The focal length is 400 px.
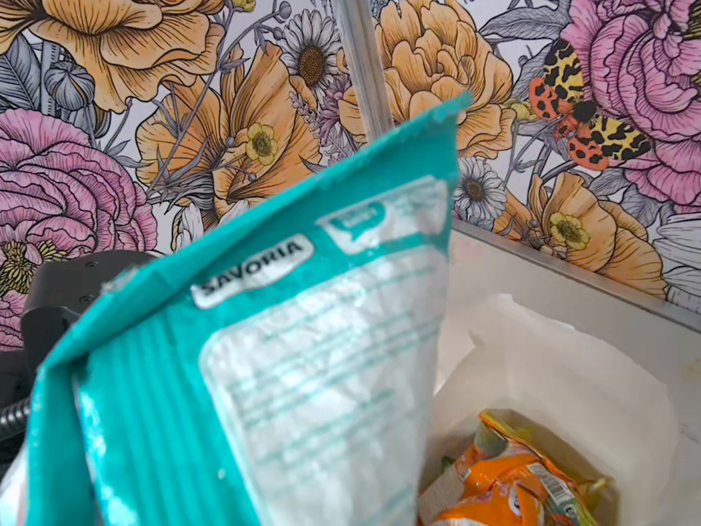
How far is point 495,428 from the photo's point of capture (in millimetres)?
389

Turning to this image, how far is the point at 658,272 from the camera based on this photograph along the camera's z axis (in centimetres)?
56.9

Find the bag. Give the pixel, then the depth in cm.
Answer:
(566, 360), 29.0 cm

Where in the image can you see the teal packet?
(254,422)

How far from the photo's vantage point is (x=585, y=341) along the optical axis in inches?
10.39

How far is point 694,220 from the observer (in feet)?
1.64

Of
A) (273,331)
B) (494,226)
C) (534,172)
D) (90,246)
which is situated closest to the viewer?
(273,331)

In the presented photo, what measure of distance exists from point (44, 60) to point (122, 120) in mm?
96

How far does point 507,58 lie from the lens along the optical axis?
56.0cm

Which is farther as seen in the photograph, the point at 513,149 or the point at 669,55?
the point at 513,149

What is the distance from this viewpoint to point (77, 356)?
0.06m

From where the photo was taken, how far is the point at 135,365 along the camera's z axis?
0.07 meters

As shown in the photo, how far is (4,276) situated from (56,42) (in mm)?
279

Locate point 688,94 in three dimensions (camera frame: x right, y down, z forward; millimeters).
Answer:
(329, -151, 441)

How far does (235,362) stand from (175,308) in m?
0.01

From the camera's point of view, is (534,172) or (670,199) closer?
(670,199)

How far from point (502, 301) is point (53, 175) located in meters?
0.54

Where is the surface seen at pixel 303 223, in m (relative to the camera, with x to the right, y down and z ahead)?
(-0.009, -0.006, 0.076)

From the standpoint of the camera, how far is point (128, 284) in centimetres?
6.6
